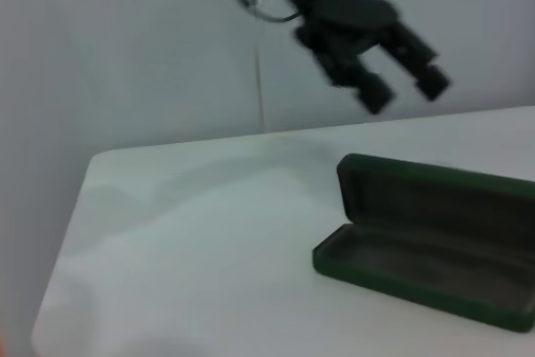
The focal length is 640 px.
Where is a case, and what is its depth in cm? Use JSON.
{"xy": [449, 239], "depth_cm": 51.9}
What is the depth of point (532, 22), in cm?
82.2
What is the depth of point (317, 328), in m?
0.443
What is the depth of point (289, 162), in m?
0.715
